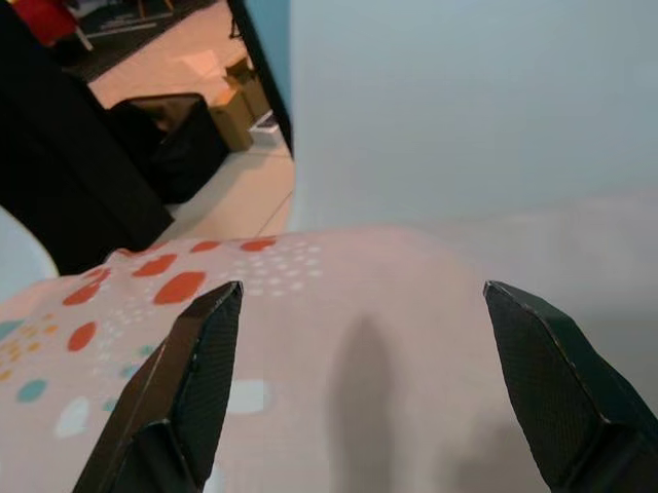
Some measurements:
1. Going by depth from the camera, is the point at <261, 401> the nearer one relative to the point at <84, 291>?
yes
2. I'd like the distance from the camera to the patterned cloth at <308, 350>.
around 177 mm
3. The point at <353, 156> is it farther from camera than the point at <422, 78>?
yes
4. in the picture how much farther away the point at <378, 77> is than the point at <317, 439>
around 184 mm
5. How far is the point at <313, 53> from where the picture was taken?
around 343 mm
6. Roughly how far is the patterned cloth at <308, 350> from the point at <422, 78> in the actual scene?
around 232 mm
